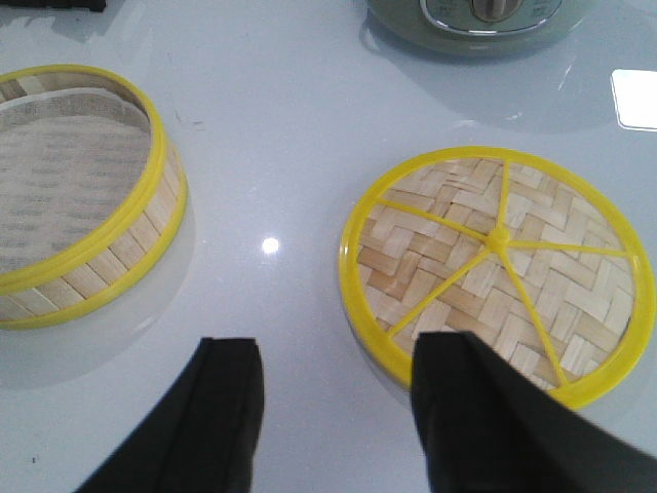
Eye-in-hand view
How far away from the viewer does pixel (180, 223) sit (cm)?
Approx. 42.4 cm.
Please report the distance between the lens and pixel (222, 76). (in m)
Approx. 0.525 m.
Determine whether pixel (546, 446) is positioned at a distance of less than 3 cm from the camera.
No.
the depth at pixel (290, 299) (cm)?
Approx. 38.5 cm.
